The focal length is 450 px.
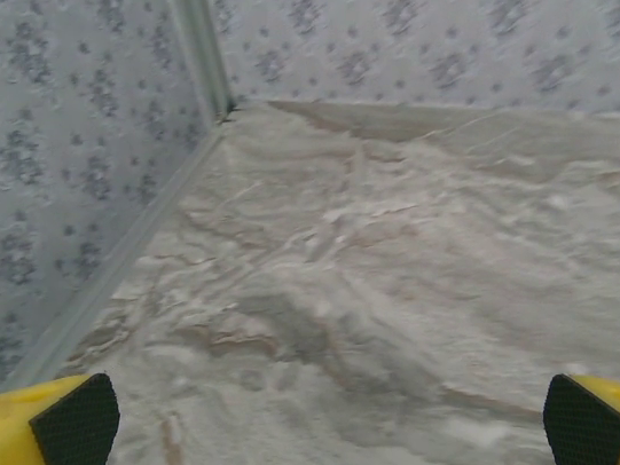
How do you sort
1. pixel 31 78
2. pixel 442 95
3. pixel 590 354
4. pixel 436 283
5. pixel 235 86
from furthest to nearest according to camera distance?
pixel 235 86, pixel 442 95, pixel 31 78, pixel 436 283, pixel 590 354

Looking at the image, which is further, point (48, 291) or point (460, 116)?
point (460, 116)

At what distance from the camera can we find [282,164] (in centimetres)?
49.7

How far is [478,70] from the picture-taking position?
0.524 meters

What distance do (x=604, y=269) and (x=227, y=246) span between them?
0.313m

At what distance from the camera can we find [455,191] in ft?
1.401

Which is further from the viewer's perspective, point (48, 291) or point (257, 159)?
point (257, 159)

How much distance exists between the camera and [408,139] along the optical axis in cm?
50.2

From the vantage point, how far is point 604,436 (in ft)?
0.237

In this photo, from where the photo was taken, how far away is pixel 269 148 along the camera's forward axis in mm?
524

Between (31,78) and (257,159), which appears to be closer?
(31,78)

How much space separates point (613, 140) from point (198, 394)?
0.468 meters

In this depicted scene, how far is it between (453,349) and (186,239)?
0.257m

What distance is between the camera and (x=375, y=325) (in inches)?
13.04

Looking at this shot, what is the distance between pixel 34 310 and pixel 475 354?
1.225ft

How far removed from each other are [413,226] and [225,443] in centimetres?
23.3

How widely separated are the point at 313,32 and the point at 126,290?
1.234ft

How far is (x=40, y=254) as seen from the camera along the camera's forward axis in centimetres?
40.8

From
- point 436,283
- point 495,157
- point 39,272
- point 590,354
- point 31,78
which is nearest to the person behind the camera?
point 590,354

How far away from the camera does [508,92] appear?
530mm

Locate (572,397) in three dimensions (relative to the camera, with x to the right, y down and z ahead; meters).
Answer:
(0.049, 0.031, 0.081)

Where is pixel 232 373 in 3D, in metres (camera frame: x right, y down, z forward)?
(-0.055, 0.100, 0.318)

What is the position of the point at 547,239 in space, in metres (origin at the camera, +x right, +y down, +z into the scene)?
(0.199, 0.006, 0.370)
